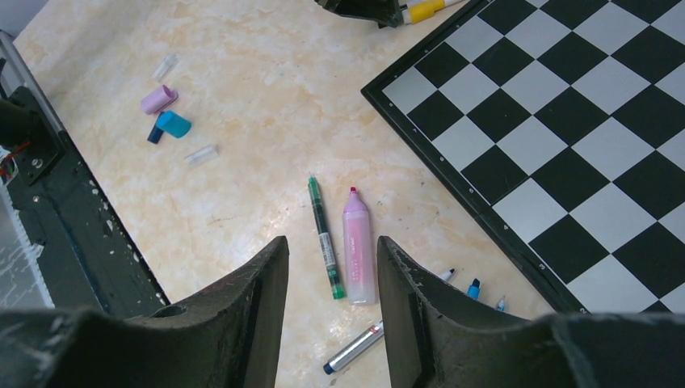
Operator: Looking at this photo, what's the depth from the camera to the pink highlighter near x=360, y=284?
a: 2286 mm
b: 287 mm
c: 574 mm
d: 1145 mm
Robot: b
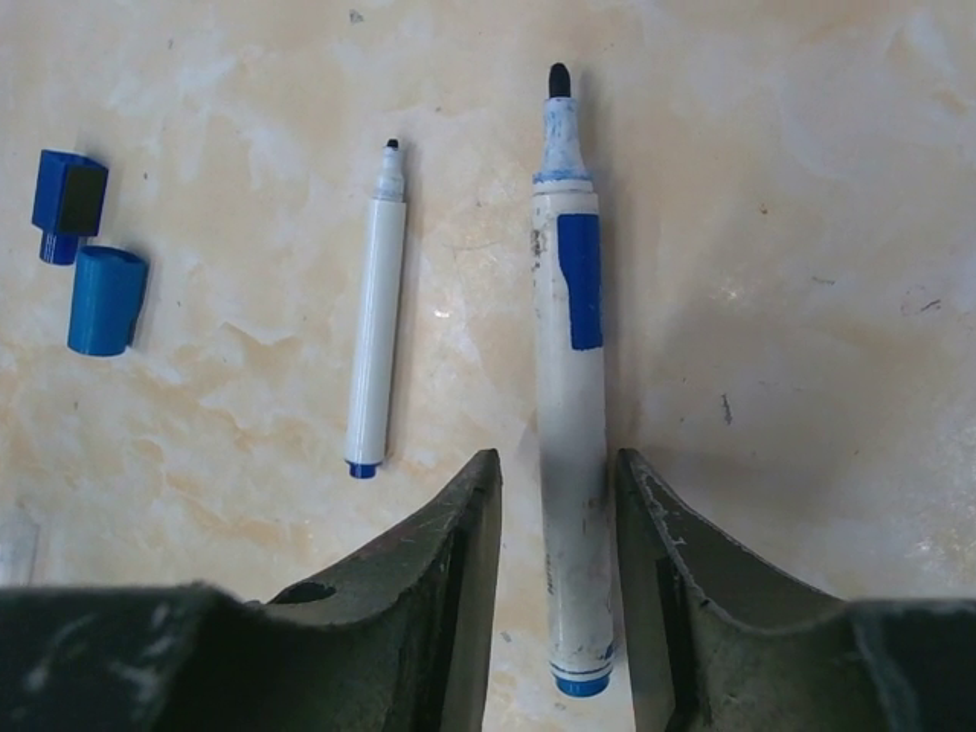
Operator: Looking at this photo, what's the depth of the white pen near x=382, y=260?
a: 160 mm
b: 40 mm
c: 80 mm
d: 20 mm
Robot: a
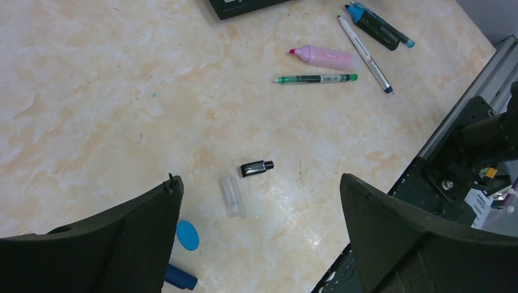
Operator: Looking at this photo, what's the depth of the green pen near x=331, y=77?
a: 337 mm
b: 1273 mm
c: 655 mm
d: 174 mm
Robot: a
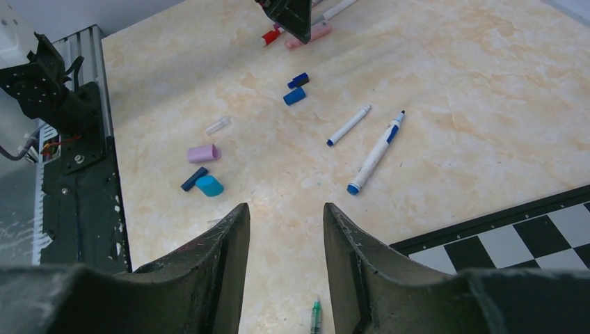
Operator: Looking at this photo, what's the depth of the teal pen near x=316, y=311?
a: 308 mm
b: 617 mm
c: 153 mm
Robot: a
